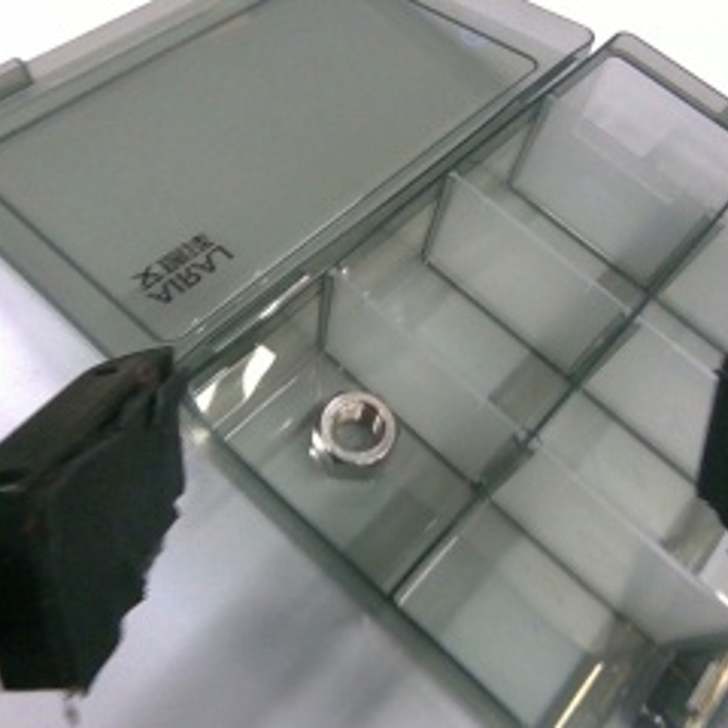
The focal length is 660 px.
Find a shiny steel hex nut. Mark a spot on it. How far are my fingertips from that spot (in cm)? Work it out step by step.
Where the fingertips would meet: at (438, 408), depth ≈ 11.4 cm
Shiny steel hex nut: at (353, 438), depth ≈ 18.6 cm
Forward = object depth - fingertip depth = 18.6 - 11.4 = 7.2 cm
Right of the fingertips ≈ -1.8 cm
Down from the fingertips ≈ 1.3 cm
Straight-line distance = √(forward² + right² + down²) = √(7.2² + (-1.8)² + 1.3²) = 7.5 cm
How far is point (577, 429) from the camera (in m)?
0.20
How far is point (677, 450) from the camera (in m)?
0.19
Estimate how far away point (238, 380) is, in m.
0.19
